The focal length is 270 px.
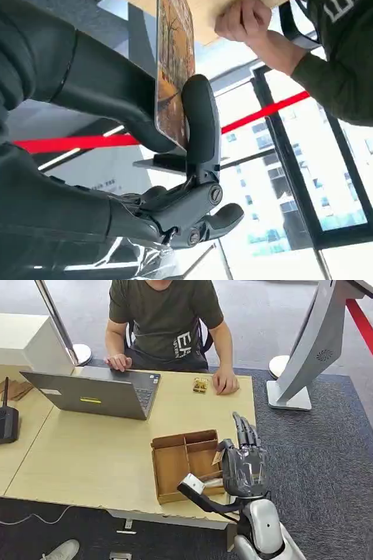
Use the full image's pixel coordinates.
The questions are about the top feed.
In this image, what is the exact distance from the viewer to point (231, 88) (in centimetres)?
387.5

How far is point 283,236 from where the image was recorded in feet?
11.73

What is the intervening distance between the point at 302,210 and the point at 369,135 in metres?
1.26

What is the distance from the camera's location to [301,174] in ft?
11.56

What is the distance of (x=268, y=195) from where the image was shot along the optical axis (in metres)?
3.70

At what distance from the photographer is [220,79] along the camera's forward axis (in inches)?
150.28

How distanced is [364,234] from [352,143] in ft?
3.63

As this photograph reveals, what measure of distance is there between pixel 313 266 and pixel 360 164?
57.29 inches

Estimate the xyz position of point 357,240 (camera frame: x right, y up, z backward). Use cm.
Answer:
(203.6, -119.7, -308.1)

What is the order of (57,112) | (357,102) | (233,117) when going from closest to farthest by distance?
(357,102), (57,112), (233,117)

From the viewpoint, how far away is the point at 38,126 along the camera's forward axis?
10.495ft

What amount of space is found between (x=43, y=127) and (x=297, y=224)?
136.09 inches

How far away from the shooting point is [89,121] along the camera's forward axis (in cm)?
366.1

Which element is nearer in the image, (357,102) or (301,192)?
(357,102)

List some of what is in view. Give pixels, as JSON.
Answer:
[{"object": "card", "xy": [171, 59]}]

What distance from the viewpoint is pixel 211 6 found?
1.649 ft

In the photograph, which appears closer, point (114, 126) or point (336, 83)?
point (336, 83)

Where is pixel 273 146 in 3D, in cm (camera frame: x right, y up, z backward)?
(122.0, -9.7, -372.5)
